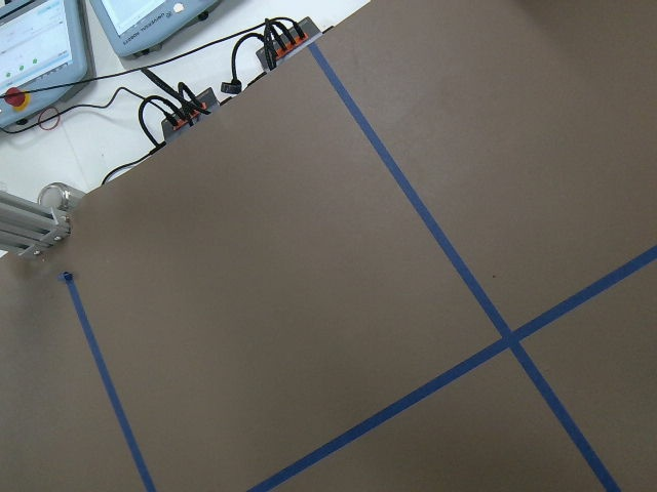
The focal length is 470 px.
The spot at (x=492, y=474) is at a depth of seventeen inches.
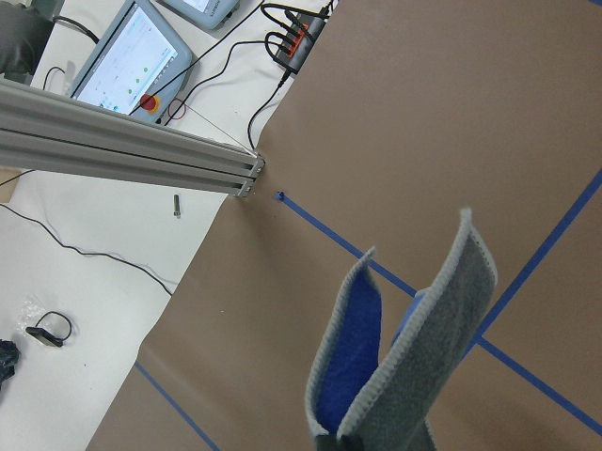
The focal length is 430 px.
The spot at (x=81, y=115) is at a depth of fifteen inches.
